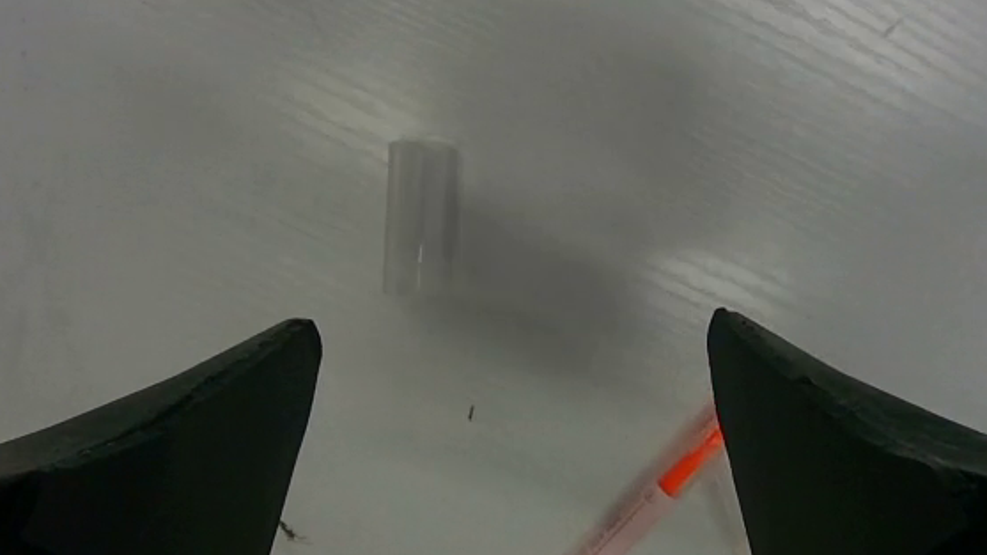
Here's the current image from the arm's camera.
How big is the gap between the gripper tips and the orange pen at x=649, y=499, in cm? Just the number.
10.4
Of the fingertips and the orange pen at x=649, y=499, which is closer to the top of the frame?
the fingertips
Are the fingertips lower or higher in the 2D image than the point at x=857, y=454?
higher
